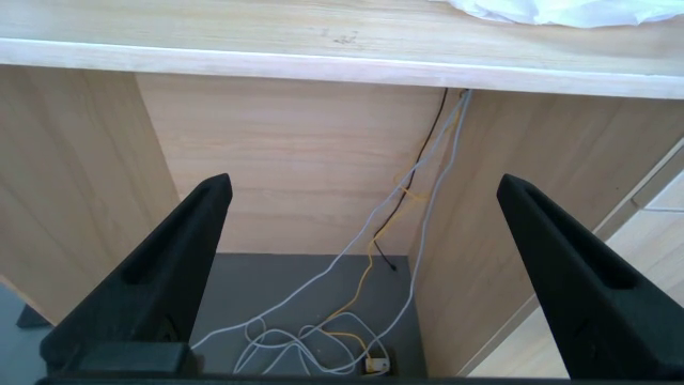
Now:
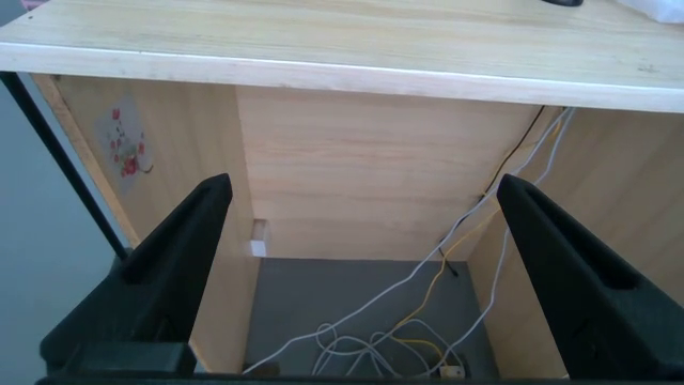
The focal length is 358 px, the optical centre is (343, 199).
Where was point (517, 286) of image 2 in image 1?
[438, 278]
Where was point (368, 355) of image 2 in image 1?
[294, 348]
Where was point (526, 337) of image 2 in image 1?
[443, 329]
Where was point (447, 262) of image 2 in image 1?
[383, 256]
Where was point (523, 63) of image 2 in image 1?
[171, 34]
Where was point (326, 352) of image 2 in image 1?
[252, 345]
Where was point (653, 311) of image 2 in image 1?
on the gripper
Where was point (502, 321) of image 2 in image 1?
[429, 314]
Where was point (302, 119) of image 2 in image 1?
[209, 112]
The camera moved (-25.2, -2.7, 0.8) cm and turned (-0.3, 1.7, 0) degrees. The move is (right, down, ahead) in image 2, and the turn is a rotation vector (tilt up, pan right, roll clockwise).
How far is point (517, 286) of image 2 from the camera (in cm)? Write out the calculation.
Match in image 1: (438, 278)
Lens distortion: small
Corrected for the turn = (438, 278) rotated by (0.3, -1.7, 0) degrees = (427, 275)
Parallax in x = 427 - 517 = -90 px
Pixels from centre = 427 - 343 = 84 px
Depth = (focal length × move right - pixels from centre × move ahead) / parallax = (358 × (-25.2) - 84 × 0.8) / (-90) = (-9021.6 - 67.2) / (-90) = -9088.8 / (-90) = 101.0 cm
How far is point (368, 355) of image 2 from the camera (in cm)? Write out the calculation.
Match in image 1: (294, 348)
Lens distortion: small
Corrected for the turn = (294, 348) rotated by (0.3, -1.7, 0) degrees = (283, 346)
Parallax in x = 283 - 368 = -85 px
Pixels from centre = 283 - 343 = -60 px
Depth = (focal length × move right - pixels from centre × move ahead) / parallax = (358 × (-25.2) - (-60) × 0.8) / (-85) = (-9021.6 - (-48)) / (-85) = -8973.6 / (-85) = 105.6 cm
